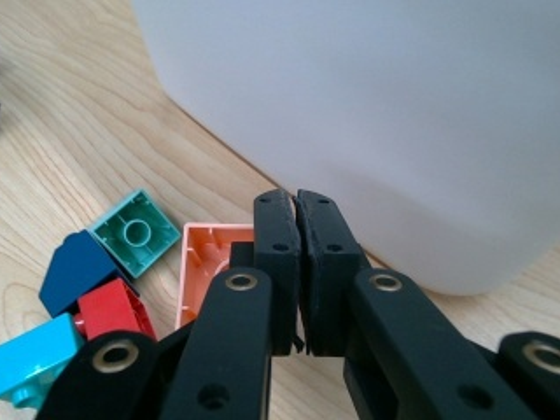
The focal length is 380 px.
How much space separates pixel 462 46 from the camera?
87 millimetres

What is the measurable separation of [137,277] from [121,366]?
0.471 feet

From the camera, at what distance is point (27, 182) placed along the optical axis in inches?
9.03

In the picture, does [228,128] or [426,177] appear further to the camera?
[228,128]

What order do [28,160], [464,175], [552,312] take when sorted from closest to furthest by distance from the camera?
[464,175]
[552,312]
[28,160]

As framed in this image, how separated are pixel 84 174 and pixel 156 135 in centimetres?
5.1

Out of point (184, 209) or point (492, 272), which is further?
point (184, 209)

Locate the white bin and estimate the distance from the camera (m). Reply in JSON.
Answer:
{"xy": [415, 105], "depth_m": 0.107}

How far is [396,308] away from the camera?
0.216ft

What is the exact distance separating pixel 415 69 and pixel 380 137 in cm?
3.0

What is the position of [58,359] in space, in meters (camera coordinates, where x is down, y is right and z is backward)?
(0.056, -0.082, -0.136)

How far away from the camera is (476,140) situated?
0.336ft

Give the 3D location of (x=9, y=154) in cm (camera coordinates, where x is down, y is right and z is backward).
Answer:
(-3.7, -18.1, -24.4)

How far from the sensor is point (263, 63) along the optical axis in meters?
0.146

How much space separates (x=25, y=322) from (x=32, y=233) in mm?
54

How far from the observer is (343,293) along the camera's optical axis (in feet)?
0.263

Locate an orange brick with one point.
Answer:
(209, 258)

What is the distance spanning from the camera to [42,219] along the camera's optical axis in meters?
0.212

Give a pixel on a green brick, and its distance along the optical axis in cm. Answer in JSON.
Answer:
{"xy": [133, 231], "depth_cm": 18.6}

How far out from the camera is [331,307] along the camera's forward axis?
0.265 feet
